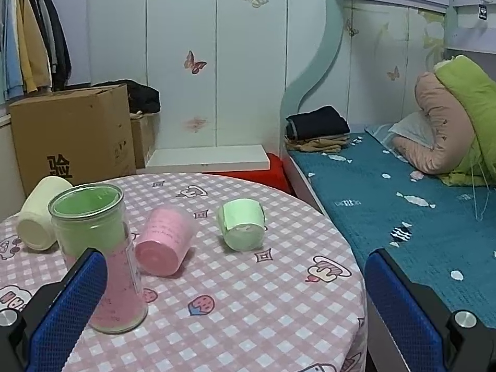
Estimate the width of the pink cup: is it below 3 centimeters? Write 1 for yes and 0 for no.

0

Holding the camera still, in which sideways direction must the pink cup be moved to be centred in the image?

Right.

